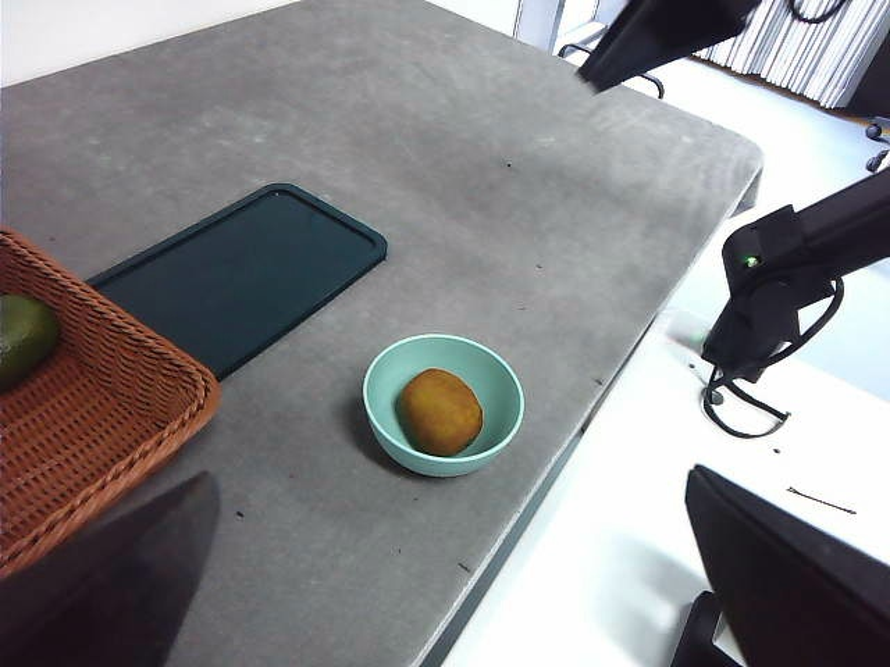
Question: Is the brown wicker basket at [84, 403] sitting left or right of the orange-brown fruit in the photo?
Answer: Left.

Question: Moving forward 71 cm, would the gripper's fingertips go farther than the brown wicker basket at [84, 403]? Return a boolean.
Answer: True

